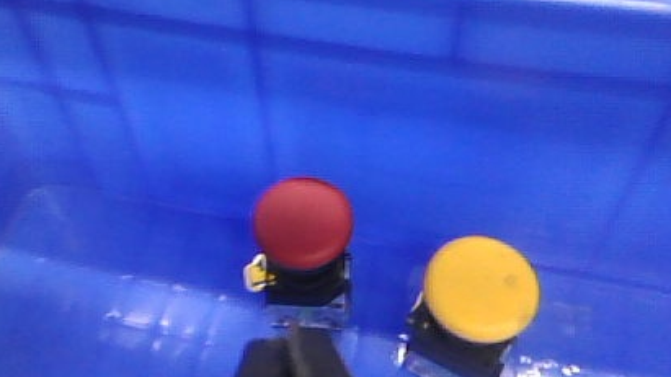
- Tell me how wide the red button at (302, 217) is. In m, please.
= 0.036
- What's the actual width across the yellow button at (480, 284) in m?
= 0.037
